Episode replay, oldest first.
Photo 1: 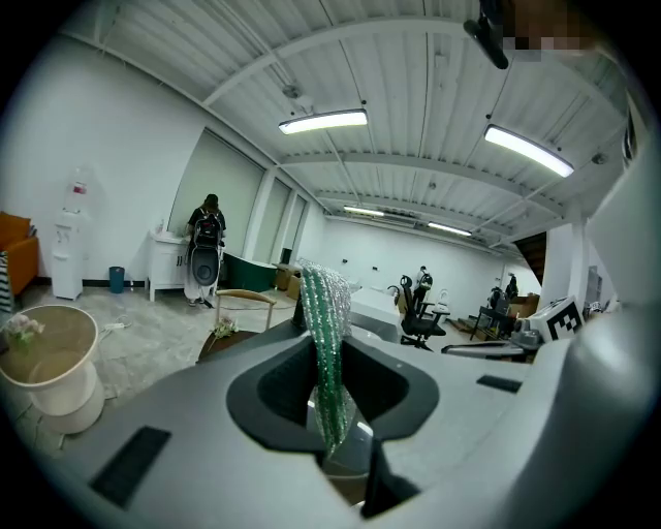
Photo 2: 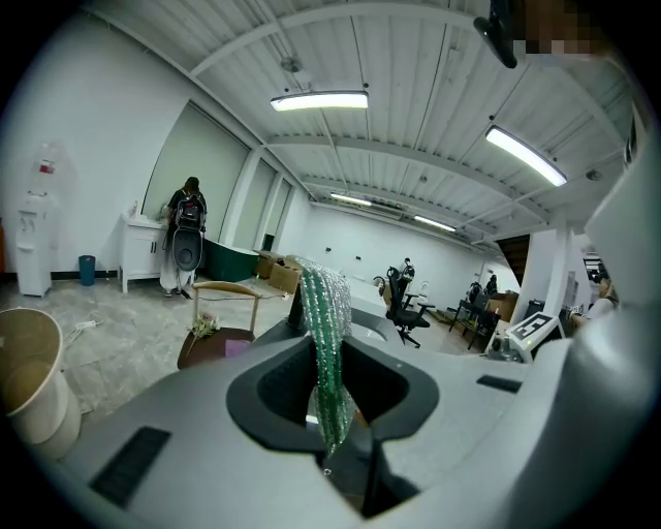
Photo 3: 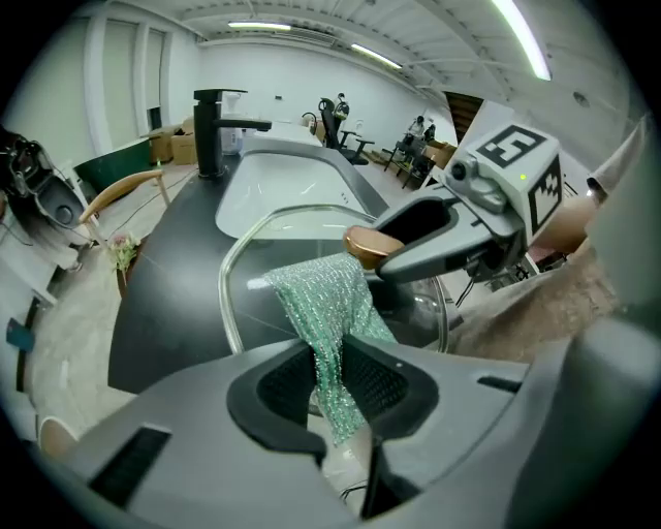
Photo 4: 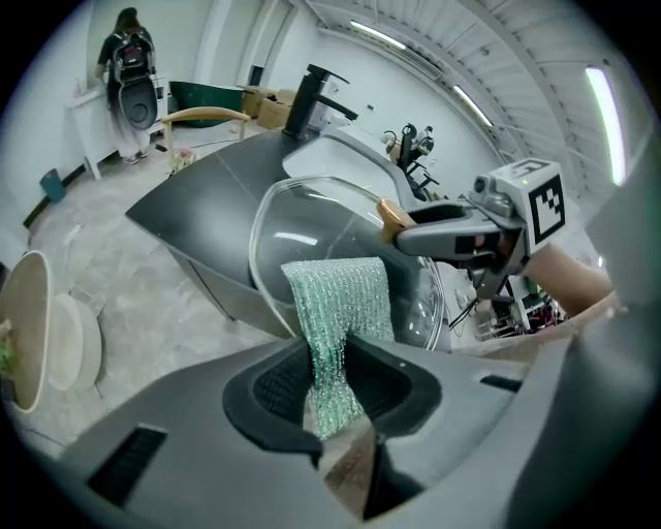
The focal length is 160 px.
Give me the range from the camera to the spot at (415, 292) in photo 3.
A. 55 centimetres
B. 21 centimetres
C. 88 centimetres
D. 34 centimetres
B
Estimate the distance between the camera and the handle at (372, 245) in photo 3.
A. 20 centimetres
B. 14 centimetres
B
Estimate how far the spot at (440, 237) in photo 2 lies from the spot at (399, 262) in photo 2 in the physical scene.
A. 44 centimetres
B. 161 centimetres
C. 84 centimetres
B
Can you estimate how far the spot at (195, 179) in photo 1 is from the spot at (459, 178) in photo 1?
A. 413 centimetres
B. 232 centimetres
A
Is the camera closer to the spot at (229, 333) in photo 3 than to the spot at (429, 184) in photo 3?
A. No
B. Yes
B
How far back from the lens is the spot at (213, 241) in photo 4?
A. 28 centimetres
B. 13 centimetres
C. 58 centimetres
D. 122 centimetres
B
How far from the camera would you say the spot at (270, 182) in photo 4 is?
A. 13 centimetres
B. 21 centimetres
B
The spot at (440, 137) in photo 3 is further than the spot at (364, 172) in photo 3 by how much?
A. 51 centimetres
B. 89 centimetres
A
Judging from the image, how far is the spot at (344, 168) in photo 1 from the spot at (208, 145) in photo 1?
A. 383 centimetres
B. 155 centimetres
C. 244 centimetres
C
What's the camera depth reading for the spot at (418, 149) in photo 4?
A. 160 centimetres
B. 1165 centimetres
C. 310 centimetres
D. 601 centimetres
C
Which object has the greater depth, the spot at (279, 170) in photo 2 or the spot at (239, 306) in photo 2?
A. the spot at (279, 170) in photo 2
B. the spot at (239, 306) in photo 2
A
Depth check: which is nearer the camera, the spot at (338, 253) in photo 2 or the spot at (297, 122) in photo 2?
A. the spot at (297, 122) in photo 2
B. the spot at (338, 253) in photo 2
A
